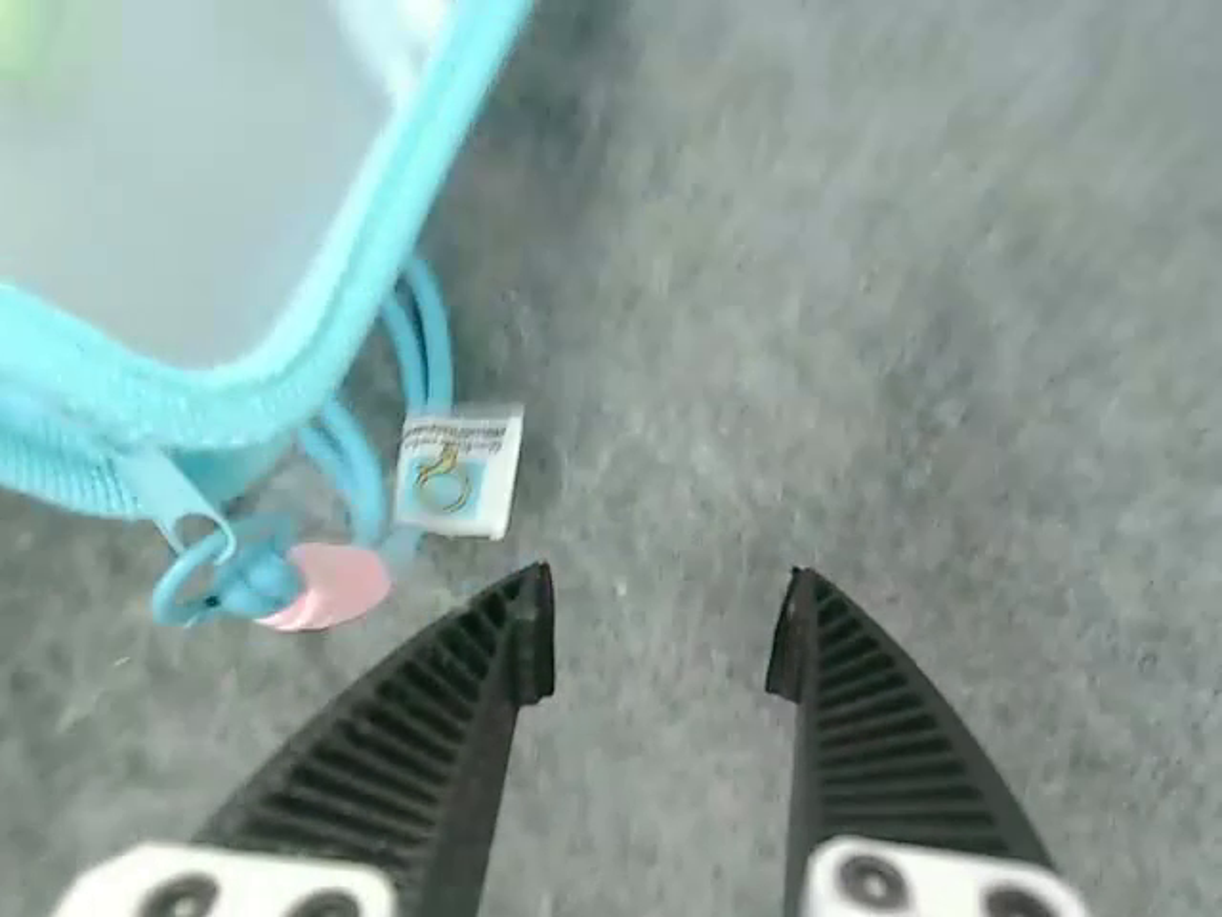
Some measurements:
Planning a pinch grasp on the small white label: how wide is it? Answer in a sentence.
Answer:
From the image, the width of the small white label is estimated at 1.1 in.
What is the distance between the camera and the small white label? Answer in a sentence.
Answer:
The depth of the small white label is 8.5 in.
